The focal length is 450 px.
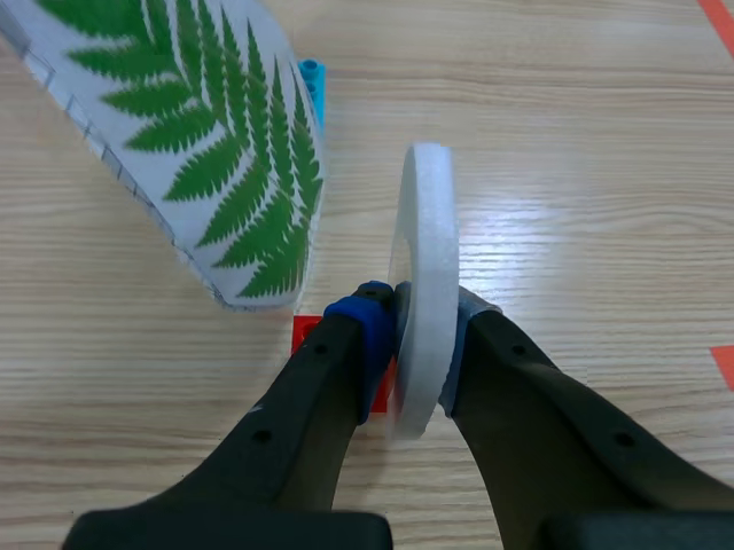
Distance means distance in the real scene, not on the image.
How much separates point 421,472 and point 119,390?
116 mm

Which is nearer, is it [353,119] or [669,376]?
[669,376]

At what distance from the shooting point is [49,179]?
203mm

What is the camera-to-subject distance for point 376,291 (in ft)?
0.41

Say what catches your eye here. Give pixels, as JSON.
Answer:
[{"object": "blue block", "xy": [312, 86]}, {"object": "green fern", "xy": [201, 127]}]

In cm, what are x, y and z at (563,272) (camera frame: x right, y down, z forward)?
(8.8, -0.5, 20.5)

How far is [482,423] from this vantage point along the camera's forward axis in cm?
10.2

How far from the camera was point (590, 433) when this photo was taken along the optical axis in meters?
0.07

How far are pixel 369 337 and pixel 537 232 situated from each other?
13.4cm

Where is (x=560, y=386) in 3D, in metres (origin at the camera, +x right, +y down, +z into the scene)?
(0.033, 0.018, 0.079)

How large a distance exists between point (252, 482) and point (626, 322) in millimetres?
187

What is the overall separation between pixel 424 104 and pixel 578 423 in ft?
0.68

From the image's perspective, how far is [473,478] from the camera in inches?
6.45

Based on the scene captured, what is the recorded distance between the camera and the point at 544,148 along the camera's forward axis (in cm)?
23.5

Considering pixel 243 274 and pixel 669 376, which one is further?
pixel 669 376

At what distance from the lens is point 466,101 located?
0.24 metres

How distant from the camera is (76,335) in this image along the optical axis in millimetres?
174

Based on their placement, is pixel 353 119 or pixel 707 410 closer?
pixel 707 410
